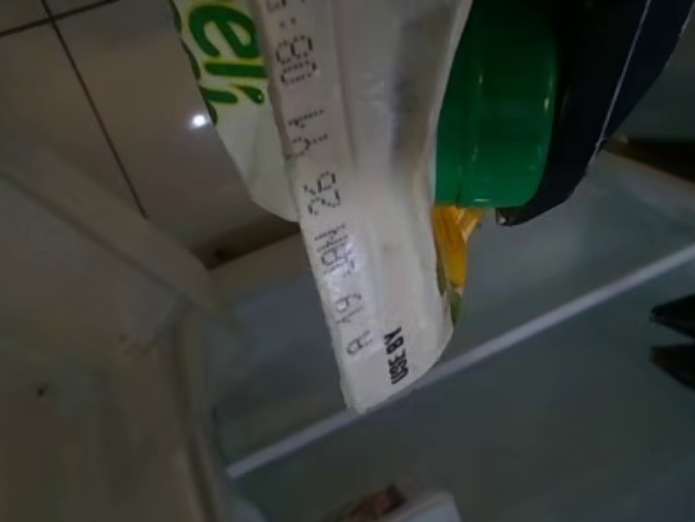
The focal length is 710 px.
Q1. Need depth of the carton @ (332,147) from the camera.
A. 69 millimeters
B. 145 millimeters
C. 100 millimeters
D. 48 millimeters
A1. A.

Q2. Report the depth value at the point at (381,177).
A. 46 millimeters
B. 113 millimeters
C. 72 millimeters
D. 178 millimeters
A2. C.

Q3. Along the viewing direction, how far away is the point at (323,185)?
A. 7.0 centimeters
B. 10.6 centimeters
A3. A.

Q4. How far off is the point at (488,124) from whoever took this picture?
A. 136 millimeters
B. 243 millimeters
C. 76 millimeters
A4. C.

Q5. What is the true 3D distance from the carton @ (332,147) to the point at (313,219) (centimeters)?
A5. 0.7 centimeters.

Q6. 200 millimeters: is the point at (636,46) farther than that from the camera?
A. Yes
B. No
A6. B.

